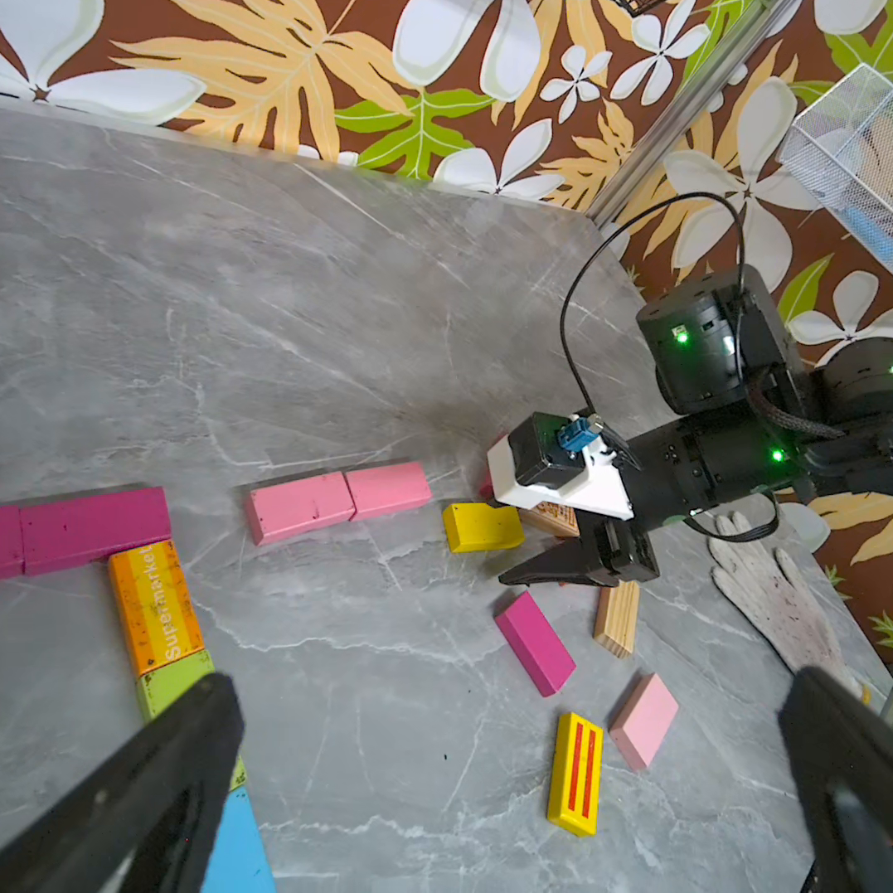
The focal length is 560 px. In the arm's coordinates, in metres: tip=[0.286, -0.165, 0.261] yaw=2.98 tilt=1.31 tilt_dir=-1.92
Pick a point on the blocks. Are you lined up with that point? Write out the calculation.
Blocks: at (536, 643)
Going straight down, the gripper lands at: (190, 875)
Gap right in the picture ≈ 0.176 m
Gap up in the picture ≈ 0.126 m
Picture right, in the arm's axes = (cos(yaw), sin(yaw)) = (cos(2.98), sin(2.98)) = (-0.987, 0.161)
Picture up, in the arm's axes = (-sin(yaw), cos(yaw)) = (-0.161, -0.987)
Move = gap right × picture right + gap up × picture up = 0.176 × (-0.987, 0.161) + 0.126 × (-0.161, -0.987) = (-0.194, -0.096) m
Goal = tip + move = (0.286, -0.165) + (-0.194, -0.096) = (0.092, -0.261) m
Distance to move = √((-0.194)² + (-0.096)²) = 0.216 m
Lined up (within 0.02 m)? 0.216 ≥ 0.02, so no
